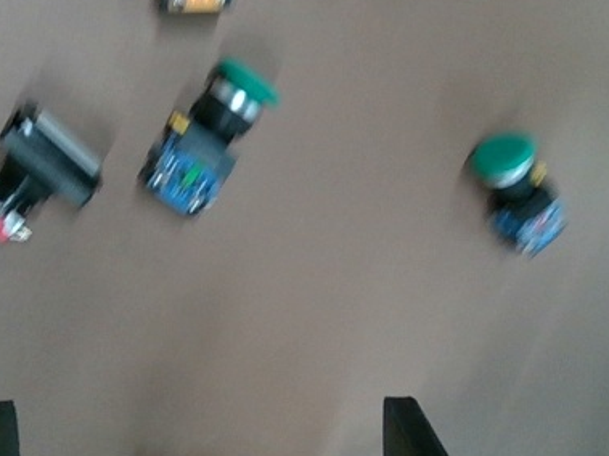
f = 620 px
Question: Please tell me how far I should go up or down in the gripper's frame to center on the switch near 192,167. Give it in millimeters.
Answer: 50 millimeters up

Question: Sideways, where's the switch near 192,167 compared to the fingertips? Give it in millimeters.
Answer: 13 millimeters to the left

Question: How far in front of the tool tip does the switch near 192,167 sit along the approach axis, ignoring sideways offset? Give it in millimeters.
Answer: 156 millimeters

